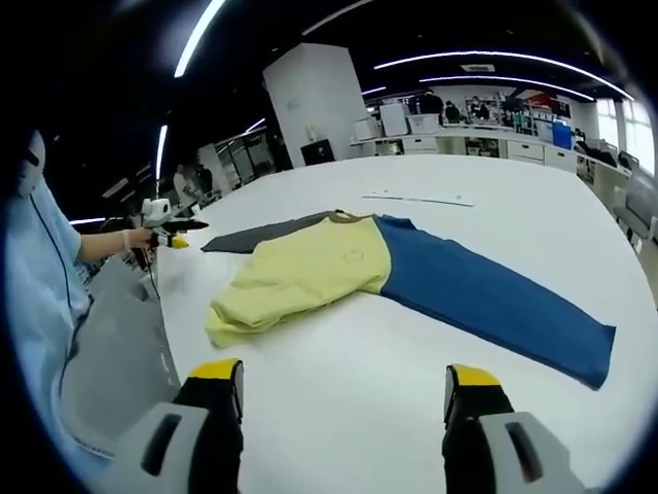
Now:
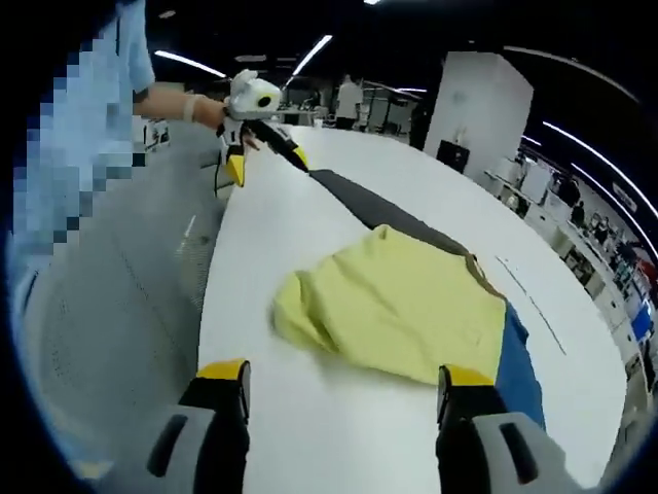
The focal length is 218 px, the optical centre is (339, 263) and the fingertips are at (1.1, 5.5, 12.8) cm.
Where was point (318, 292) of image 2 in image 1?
[224, 304]
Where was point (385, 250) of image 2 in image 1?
[262, 257]
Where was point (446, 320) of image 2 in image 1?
[323, 262]
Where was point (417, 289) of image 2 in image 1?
[292, 261]
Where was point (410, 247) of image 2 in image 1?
[281, 242]
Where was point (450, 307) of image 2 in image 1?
[325, 253]
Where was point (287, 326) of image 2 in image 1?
[220, 335]
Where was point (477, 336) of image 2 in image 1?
[359, 253]
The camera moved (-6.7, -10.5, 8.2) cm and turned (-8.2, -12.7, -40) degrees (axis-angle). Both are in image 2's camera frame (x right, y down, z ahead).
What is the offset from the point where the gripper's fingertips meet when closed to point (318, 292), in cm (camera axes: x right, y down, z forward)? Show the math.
Match in image 1: (224, 304)
Lens distortion: too large to triangulate
Estimated depth ≈ 21.2 cm
Right of the camera = (x - centre x) · depth / focal length = (318 - 339) · 21.2 / 218 = -2.0 cm
Down from the camera = (y - centre y) · depth / focal length = (292 - 263) · 21.2 / 218 = 2.8 cm
Offset = (right, down, depth) - fingertips = (-2.0, 2.8, 21.2) - (1.1, 5.5, 12.8) = (-3.1, -2.7, 8.4) cm
Is that point where the fingertips would close? no
